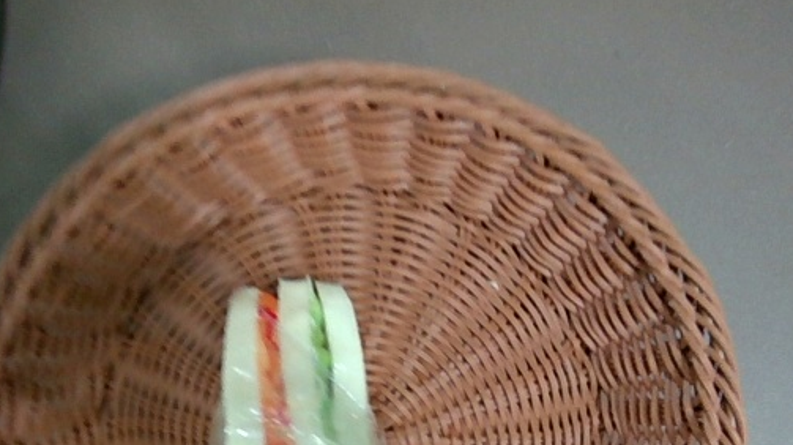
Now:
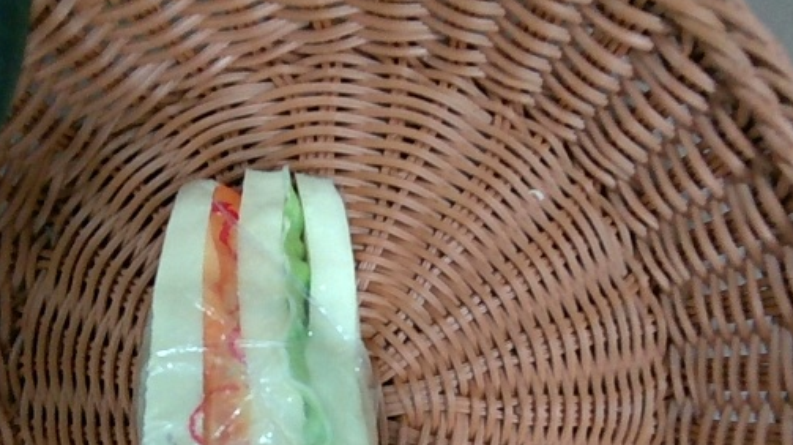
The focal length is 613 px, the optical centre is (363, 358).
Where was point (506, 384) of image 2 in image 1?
[477, 426]
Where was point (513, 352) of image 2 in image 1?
[480, 403]
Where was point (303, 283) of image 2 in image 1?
[326, 366]
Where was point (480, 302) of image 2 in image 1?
[454, 367]
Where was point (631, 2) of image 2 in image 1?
[546, 166]
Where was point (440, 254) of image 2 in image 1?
[424, 333]
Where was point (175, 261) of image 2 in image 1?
[235, 353]
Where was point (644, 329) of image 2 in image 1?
[579, 380]
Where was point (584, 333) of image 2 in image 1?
[533, 386]
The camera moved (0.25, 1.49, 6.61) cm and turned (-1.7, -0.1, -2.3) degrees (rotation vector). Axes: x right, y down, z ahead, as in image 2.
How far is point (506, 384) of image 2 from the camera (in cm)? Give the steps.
Same point in image 1: (477, 426)
Lens distortion: small
With the camera's turn undone = (477, 426) rotated by (1.7, 0.1, 2.3) degrees = (475, 412)
Parallax in x = 475 − 506 = -31 px
Pixels from centre = 475 − 363 = 112 px
Depth = (focal length × move right − pixels from centre × move ahead) ÷ parallax = (613 × 0.25 − 112 × 6.61) ÷ (-31) = (153.25 − 740.32) ÷ (-31) = -587.07 ÷ (-31) = 18.9 cm
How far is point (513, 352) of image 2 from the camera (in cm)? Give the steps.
Same point in image 1: (480, 403)
Lens distortion: small
With the camera's turn undone = (480, 403) rotated by (1.7, 0.1, 2.3) degrees = (479, 389)
Parallax in y = 389 − 352 = 37 px
Pixels from centre = 389 − 358 = 31 px
Depth = (focal length × move down − pixels from centre × move ahead) ÷ parallax = (613 × 1.49 − 31 × 6.61) ÷ 37 = (913.37 − 204.91) ÷ 37 = 708.46 ÷ 37 = 19.1 cm
